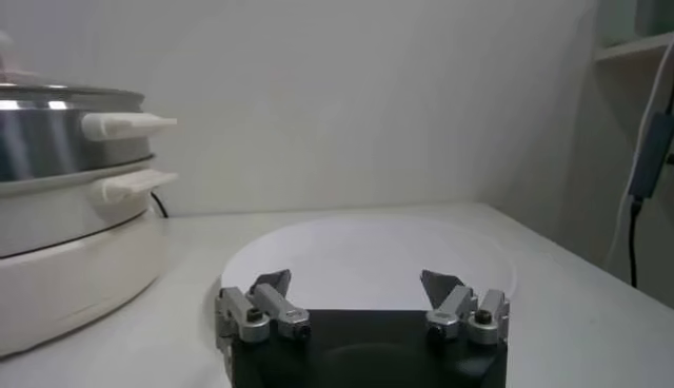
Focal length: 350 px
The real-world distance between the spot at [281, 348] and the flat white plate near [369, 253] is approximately 343 mm.
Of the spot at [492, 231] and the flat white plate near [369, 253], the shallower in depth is the flat white plate near [369, 253].
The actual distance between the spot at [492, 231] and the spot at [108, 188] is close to 517 mm.
